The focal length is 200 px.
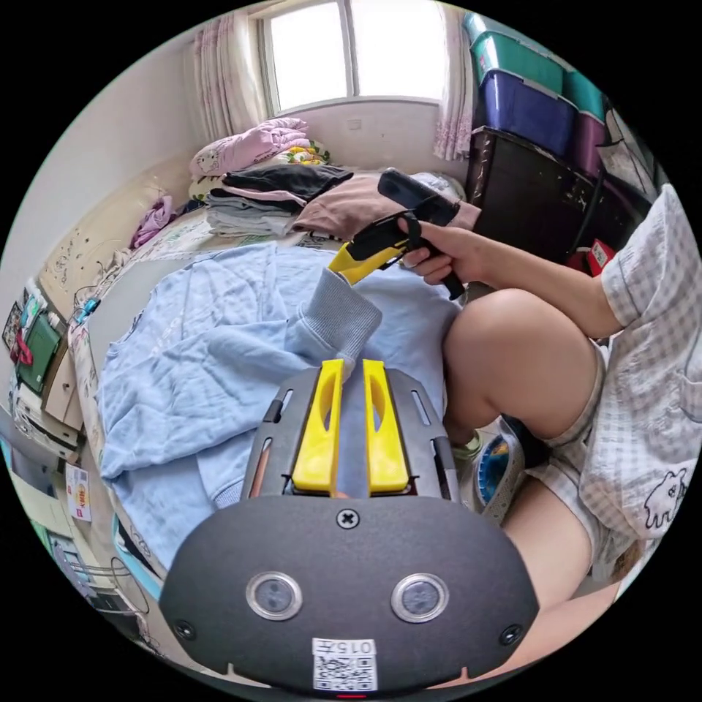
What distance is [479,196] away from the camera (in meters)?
0.71

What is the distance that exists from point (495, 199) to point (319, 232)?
3.015 ft

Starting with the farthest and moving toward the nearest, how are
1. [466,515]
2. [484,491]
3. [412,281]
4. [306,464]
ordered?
[484,491], [412,281], [306,464], [466,515]

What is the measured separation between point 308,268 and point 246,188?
1.627ft

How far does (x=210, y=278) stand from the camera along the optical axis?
0.40m

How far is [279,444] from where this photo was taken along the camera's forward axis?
0.230 feet

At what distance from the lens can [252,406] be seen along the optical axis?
21.1 centimetres

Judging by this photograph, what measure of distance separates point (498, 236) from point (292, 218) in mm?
992

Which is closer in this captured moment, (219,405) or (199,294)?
(219,405)

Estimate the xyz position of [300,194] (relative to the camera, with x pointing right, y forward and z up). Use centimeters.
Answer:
(-16.4, 49.4, 49.2)

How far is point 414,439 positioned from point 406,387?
29 mm

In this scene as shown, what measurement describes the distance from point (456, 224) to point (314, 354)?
0.51 meters

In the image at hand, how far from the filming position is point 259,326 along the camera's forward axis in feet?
0.93

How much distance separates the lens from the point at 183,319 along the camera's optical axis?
34.0cm

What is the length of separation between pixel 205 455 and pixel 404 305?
327 millimetres

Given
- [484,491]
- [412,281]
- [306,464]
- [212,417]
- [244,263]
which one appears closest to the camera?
[306,464]

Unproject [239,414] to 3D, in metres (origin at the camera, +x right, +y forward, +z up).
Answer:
(-0.129, 0.205, -0.065)

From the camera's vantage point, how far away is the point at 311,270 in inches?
14.83

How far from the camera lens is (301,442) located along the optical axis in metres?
0.07

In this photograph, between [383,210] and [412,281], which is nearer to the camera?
[412,281]

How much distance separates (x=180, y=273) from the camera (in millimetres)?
468

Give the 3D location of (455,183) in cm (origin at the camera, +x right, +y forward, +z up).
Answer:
(65.8, 95.0, 113.0)
